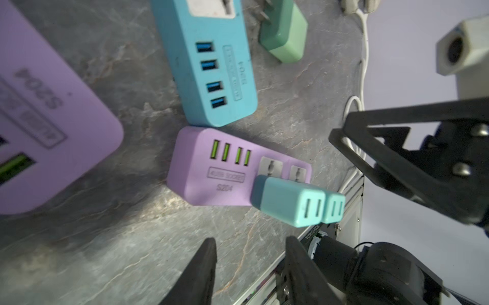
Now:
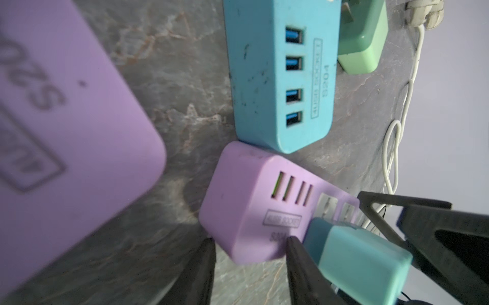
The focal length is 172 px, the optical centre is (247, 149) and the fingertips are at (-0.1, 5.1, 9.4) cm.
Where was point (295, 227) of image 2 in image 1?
[240, 182]
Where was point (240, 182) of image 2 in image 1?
[187, 150]
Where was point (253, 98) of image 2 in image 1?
[188, 92]
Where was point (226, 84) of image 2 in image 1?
[171, 85]
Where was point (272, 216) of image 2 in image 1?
[215, 171]
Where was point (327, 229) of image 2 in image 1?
[264, 180]
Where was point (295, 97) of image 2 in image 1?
[219, 87]
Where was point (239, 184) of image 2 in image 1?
[186, 152]
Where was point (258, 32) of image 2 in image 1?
[180, 48]
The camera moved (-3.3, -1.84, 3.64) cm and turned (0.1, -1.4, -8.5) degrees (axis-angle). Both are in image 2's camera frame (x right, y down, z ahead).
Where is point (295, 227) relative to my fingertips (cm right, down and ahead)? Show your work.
Match in image 1: (240, 182)
Lens distortion: small
Corrected for the turn = (240, 182) rotated by (-0.1, 1.4, 8.5) degrees = (239, 181)
Shift in x = 239 - 295 = -56 px
Pixels from centre = 239 - 247 = -8 px
Depth = (focal length · move right - pixels from centre · move ahead) / shift = (172 · (-3.3) - (-8) · 3.64) / (-56) = (-567.6 - (-29.12)) / (-56) = -538.48 / (-56) = 9.6 cm
Right of the camera ≈ 2.7 cm
Down from the camera ≈ 4.1 cm
From the fingertips = (right, down, depth) - fingertips = (2.7, 4.1, 9.6) - (-0.1, 5.1, 9.4) = (2.8, -1.0, 0.2) cm
Between the fingers? maybe
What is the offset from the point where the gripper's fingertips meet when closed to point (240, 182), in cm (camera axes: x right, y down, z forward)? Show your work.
Match in image 1: (187, 150)
Lens distortion: small
Corrected for the turn = (187, 150) rotated by (-0.1, 1.4, 8.5) degrees = (192, 142)
Shift in x = 192 - 240 = -48 px
Pixels from centre = 192 - 247 = -55 px
Depth = (focal length · move right - pixels from centre · move ahead) / shift = (172 · (-3.3) - (-55) · 3.64) / (-48) = (-567.6 - (-200.2)) / (-48) = -367.4 / (-48) = 7.7 cm
Right of the camera = (x - centre x) · depth / focal length = (240 - 247) · 7.7 / 172 = -0.3 cm
Down from the camera = (y - centre y) · depth / focal length = (182 - 149) · 7.7 / 172 = 1.5 cm
From the fingertips = (right, down, depth) - fingertips = (-0.3, 1.5, 7.7) - (-0.1, 5.1, 9.4) = (-0.2, -3.6, -1.7) cm
Between the fingers? no
